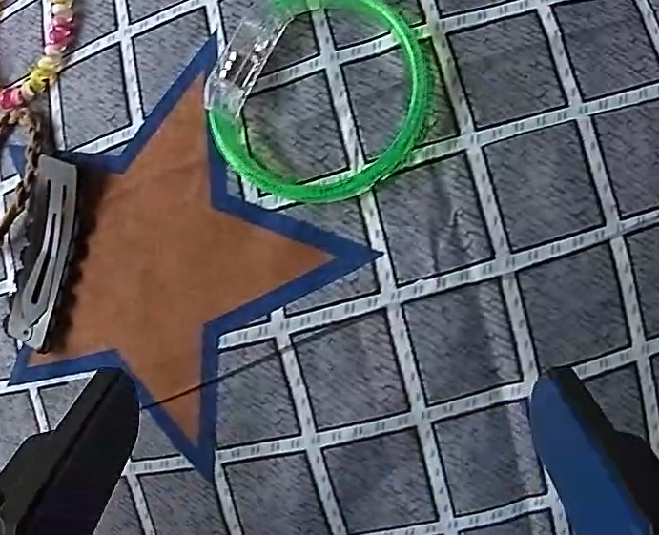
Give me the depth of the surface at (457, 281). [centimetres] That's 18.9 cm.
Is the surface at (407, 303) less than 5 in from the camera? No.
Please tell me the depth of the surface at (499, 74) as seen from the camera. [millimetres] The camera is 188 mm from the surface at (499, 74).
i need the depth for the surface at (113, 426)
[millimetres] Approximately 106 mm.
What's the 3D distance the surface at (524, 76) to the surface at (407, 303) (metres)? About 0.088 m, straight-line.
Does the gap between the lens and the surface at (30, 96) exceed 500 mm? No.
